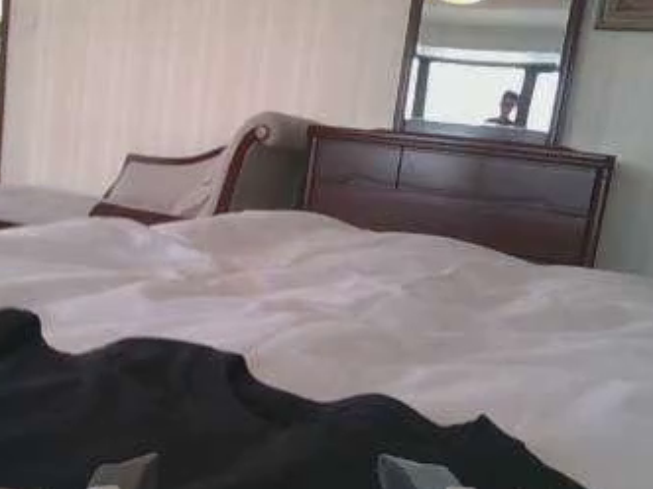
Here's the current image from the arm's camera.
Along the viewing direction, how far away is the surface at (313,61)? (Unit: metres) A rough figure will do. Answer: That's 3.67 m.
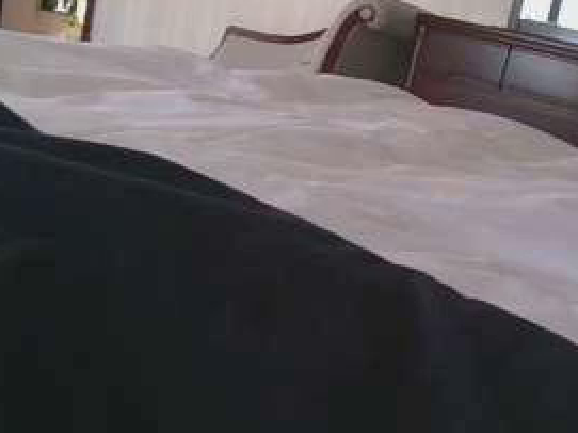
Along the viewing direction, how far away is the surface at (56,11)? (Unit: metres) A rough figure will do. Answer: That's 5.41 m.
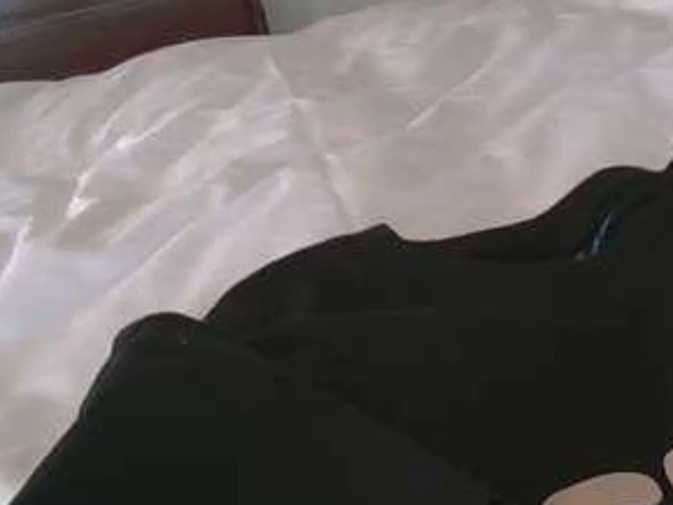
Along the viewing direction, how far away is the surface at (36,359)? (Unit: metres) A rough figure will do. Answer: That's 0.44 m.
